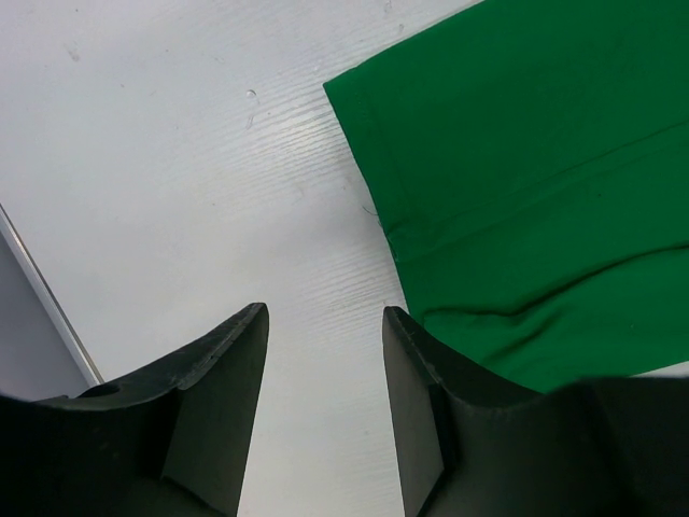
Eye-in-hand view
[INFO] distance from fingertips to the green cloth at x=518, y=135: 167 mm
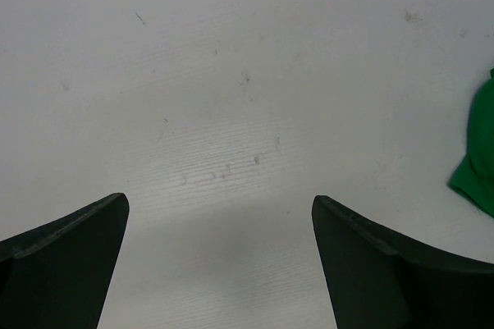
[INFO] distance from fingertips to the green cloth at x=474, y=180: 309 mm
